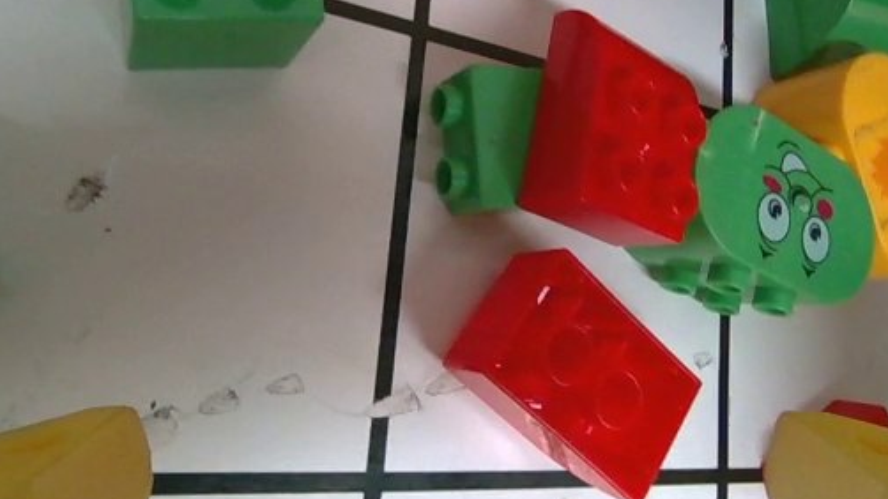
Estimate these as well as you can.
- If the round face brick seen at <779, 204> got shoved away from the low green brick seen at <476, 131>, would it move to the right from the camera's view?
- yes
- Would the oval brick seen at <881, 160> survive a crop that discards the right half of the image?
- no
- Pushed sideways the long way to the frame's border, which border does the round face brick seen at <779, 204> hit, left or right?
- left
- Pushing the oval brick seen at <881, 160> from its right side in the image, would it travel toward the middle or the edge of the photo?
- the middle
- If the robot must leave behind whichever item appears nearer the top of the photo, which of the flat red brick seen at <575, 372> or the stacked red brick seen at <614, 130> does it take?
- the flat red brick
